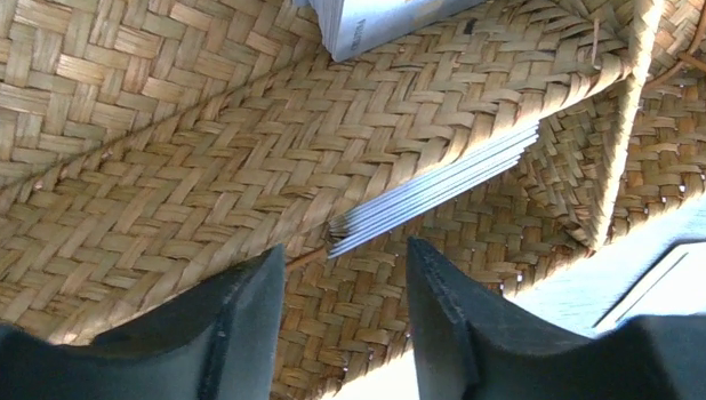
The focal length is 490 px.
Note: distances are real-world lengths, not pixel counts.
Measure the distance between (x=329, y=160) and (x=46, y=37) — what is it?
0.244ft

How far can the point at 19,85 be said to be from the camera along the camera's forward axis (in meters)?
0.120

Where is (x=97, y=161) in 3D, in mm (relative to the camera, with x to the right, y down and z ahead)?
(-71, -11, 135)

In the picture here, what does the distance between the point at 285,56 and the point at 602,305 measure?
36.3cm

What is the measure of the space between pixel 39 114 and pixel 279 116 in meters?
0.062

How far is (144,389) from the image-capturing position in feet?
0.164

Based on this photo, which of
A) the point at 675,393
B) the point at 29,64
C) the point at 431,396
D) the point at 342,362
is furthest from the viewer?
the point at 342,362

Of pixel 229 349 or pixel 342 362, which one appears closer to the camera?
pixel 229 349

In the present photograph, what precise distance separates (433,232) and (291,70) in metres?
0.092

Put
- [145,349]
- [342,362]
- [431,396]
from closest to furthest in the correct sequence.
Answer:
[145,349], [431,396], [342,362]

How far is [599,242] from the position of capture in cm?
16.7

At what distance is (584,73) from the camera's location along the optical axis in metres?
0.114

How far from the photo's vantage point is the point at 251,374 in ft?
0.312

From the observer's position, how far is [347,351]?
173mm

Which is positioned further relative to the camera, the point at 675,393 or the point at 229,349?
the point at 229,349

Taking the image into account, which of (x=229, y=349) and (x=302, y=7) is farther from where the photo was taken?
(x=302, y=7)

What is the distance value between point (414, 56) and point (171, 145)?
0.071 metres

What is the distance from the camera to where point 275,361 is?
179 millimetres

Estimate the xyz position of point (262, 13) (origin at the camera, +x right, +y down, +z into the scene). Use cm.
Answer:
(-2.5, -5.1, 13.2)

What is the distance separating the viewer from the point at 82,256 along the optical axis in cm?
11.4

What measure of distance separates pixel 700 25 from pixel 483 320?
0.197 m

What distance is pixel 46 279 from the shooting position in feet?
0.365

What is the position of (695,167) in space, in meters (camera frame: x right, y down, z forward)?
(0.128, -0.012, 0.184)
